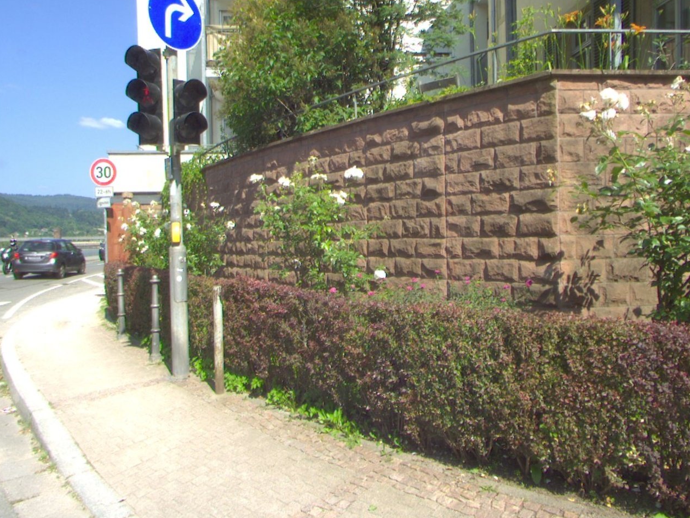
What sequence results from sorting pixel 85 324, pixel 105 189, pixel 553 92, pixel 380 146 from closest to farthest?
1. pixel 553 92
2. pixel 380 146
3. pixel 85 324
4. pixel 105 189

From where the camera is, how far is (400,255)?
5.29 meters

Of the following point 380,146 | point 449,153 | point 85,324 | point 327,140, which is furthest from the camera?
point 85,324

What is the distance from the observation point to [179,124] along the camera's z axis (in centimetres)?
476

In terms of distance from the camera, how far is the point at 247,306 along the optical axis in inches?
177

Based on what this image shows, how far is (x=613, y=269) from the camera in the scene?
4.18 metres

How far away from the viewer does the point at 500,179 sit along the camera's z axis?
14.6 ft

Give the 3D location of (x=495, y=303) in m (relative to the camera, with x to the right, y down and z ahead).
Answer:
(1.10, 0.31, 3.96)

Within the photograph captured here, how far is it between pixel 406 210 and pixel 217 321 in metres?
2.03

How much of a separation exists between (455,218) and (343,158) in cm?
160

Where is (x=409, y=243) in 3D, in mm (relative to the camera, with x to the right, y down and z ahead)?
(622, -148, 5192)

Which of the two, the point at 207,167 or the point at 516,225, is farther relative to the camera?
the point at 207,167

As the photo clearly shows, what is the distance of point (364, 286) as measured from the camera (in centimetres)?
506

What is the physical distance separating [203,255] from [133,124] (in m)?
2.81

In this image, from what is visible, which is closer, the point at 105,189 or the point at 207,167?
the point at 207,167

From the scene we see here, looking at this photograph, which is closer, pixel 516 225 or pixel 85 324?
pixel 516 225

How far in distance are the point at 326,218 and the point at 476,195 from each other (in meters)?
1.33

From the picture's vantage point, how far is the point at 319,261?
5293 millimetres

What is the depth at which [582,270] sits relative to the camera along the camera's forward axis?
4164 mm

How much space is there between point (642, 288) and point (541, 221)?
919 mm

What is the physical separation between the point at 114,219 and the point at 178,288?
806 cm

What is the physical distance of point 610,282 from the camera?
4215 millimetres

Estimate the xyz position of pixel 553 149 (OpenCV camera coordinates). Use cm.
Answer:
(160, -81, 414)
